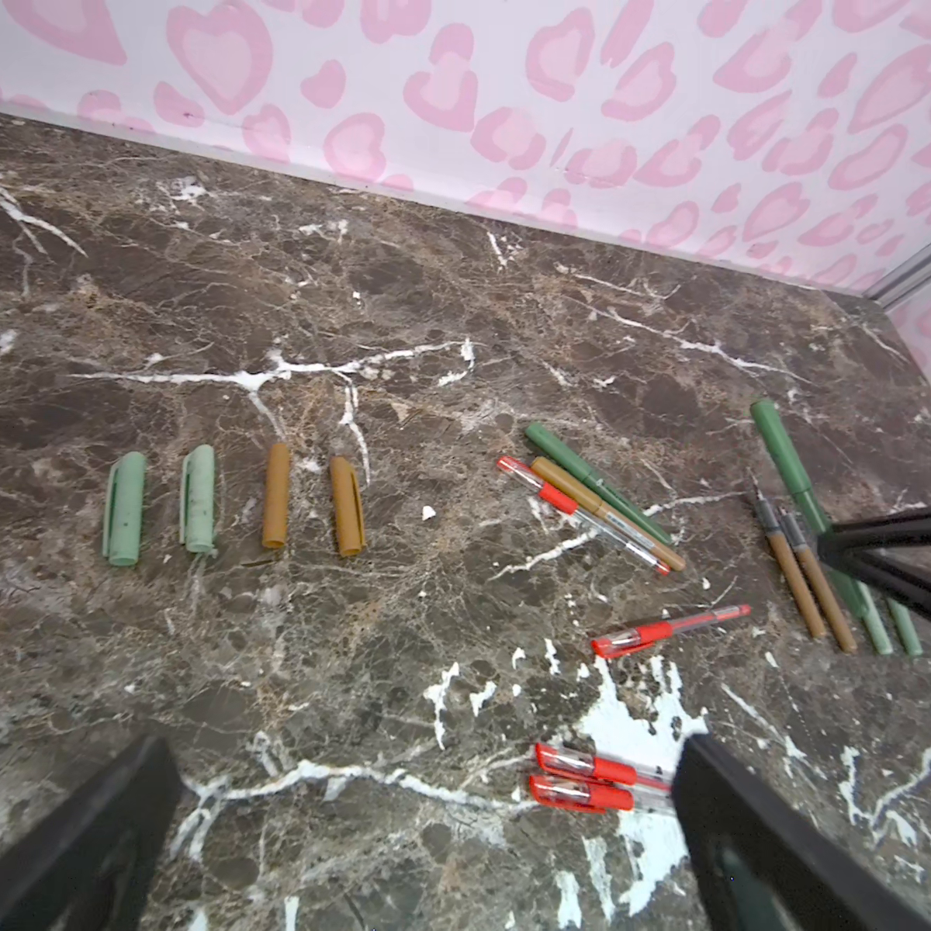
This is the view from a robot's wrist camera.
lateral correction for the red pen seen at (638, 638): right
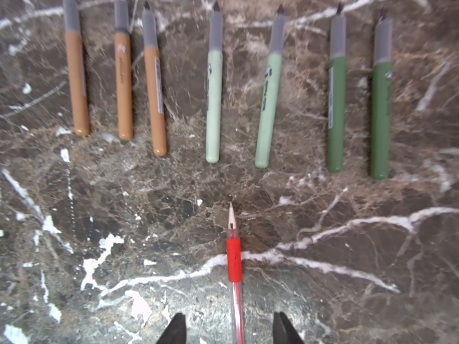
lateral correction for the tan pen seen at (72, 63): left
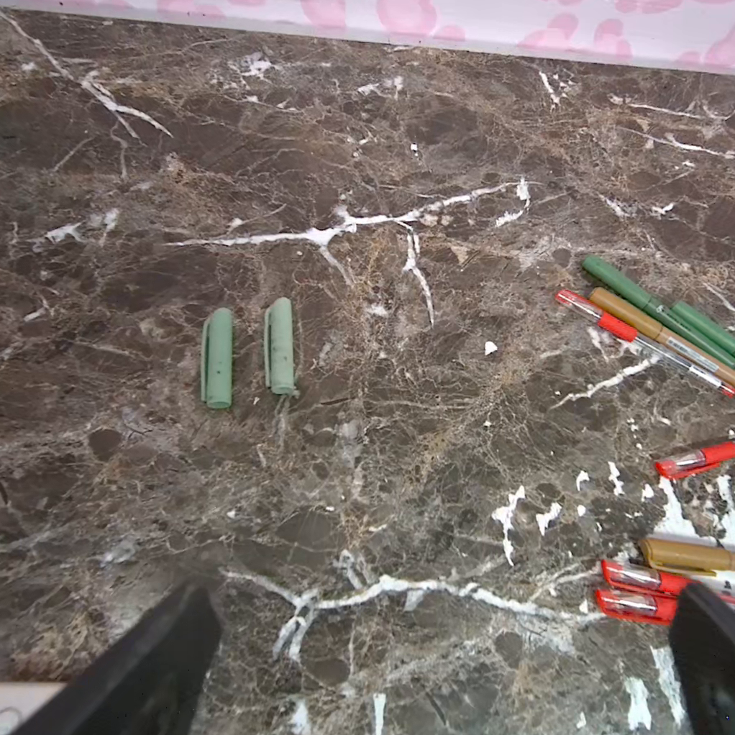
lateral correction for the pale green pen cap seen at (218, 329): left
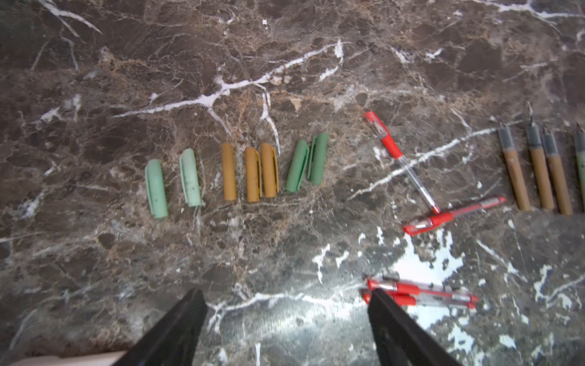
lateral correction for the tan pen seen at (510, 155): right
